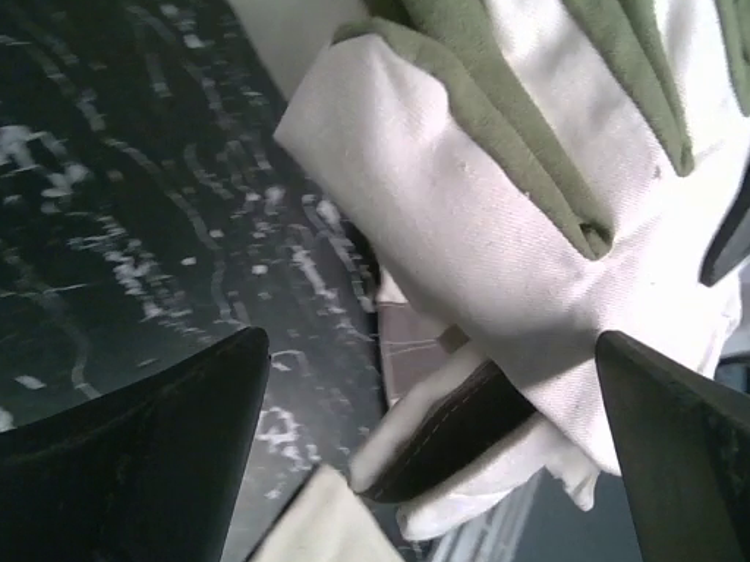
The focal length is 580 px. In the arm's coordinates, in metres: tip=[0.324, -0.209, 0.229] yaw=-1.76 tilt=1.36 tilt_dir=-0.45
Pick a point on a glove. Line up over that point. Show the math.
Glove: at (535, 151)
Going straight down, the gripper lands at: (431, 341)
Offset right in the picture ~ -0.015 m, ignoring height (the point only appears right of the landing spot because of the viewpoint)
Offset up in the picture ~ 0.033 m
Picture right, in the arm's axes = (cos(yaw), sin(yaw)) = (cos(-1.76), sin(-1.76)) = (-0.188, -0.982)
Picture up, in the arm's axes = (-sin(yaw), cos(yaw)) = (0.982, -0.188)
Move = offset right * picture right + offset up * picture up = -0.015 * (-0.188, -0.982) + 0.033 * (0.982, -0.188) = (0.035, 0.009) m
Target = tip + move = (0.324, -0.209) + (0.035, 0.009) = (0.359, -0.200) m
Distance to move = sqrt(0.035**2 + 0.009**2) = 0.036 m
Lined up before moving (within 0.02 m)? 0.036 >= 0.02, so no
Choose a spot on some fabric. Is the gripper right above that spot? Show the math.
Fabric: at (325, 561)
Going straight down, the gripper lands at: (431, 341)
Offset right in the picture ~ 0.155 m, ignoring height (the point only appears left of the landing spot because of the viewpoint)
Offset up in the picture ~ -0.080 m
Picture right, in the arm's axes = (cos(yaw), sin(yaw)) = (cos(-1.76), sin(-1.76)) = (-0.188, -0.982)
Picture up, in the arm's axes = (-sin(yaw), cos(yaw)) = (0.982, -0.188)
Move = offset right * picture right + offset up * picture up = 0.155 * (-0.188, -0.982) + (-0.080) * (0.982, -0.188) = (-0.108, -0.137) m
Target = tip + move = (0.324, -0.209) + (-0.108, -0.137) = (0.216, -0.346) m
Distance to move = sqrt((-0.108)**2 + (-0.137)**2) = 0.174 m
Lined up (within 0.02 m)? 0.174 >= 0.02, so no
